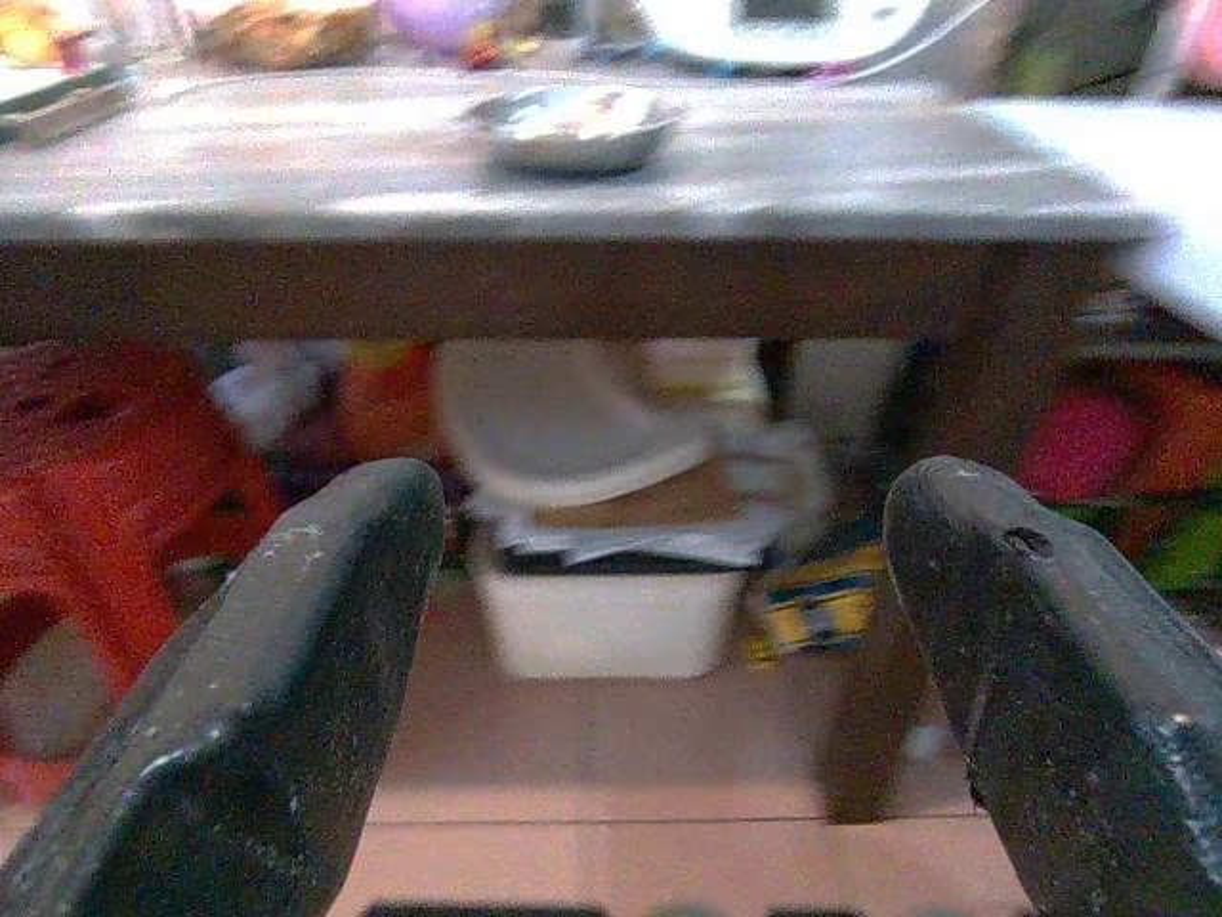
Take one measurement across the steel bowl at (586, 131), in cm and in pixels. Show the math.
Actual size ≈ 11.0 cm
Opposite edges: (484, 131), (669, 131)
Size in the image = 669 − 484 = 185 px
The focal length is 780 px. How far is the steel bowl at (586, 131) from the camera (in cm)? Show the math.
Distance = focal length × actual size ÷ size in the image = 780 × 11.0 ÷ 185 = 46.4 cm
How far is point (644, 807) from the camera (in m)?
0.878
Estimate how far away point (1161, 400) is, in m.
0.858
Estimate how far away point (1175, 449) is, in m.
0.865
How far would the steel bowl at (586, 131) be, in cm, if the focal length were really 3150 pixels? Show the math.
Distance = focal length × actual size ÷ size in the image = 3150 × 11.0 ÷ 185 = 187.3 cm
